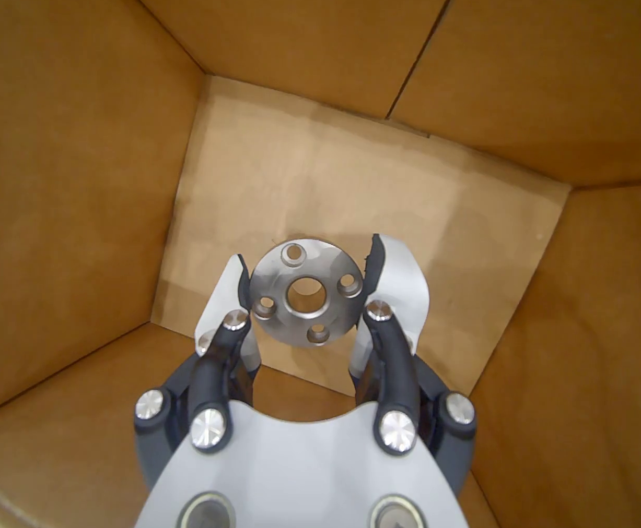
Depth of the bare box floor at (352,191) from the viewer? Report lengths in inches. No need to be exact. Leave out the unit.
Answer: 7
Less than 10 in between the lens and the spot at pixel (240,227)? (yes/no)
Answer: yes
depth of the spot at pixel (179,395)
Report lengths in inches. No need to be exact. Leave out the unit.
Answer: 3
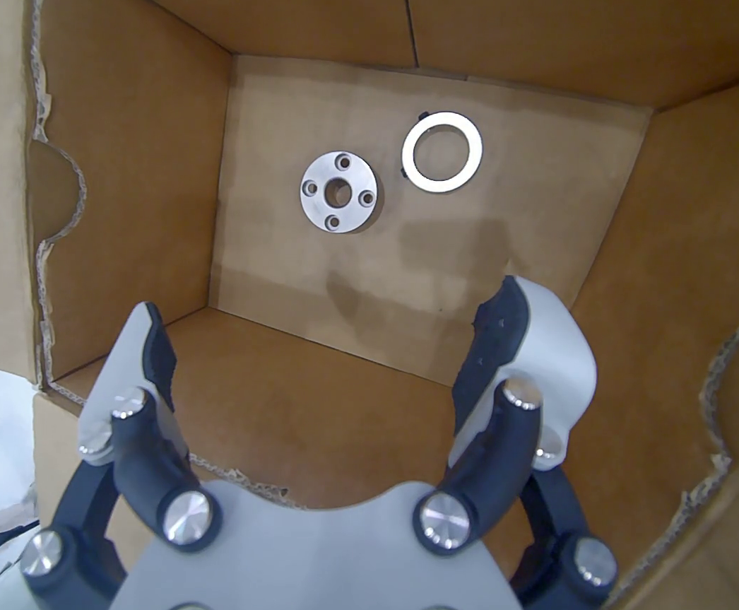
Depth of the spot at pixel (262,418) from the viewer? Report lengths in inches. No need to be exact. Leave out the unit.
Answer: 8
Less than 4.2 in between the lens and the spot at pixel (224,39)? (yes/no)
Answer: no
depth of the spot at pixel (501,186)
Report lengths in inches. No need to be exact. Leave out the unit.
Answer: 9
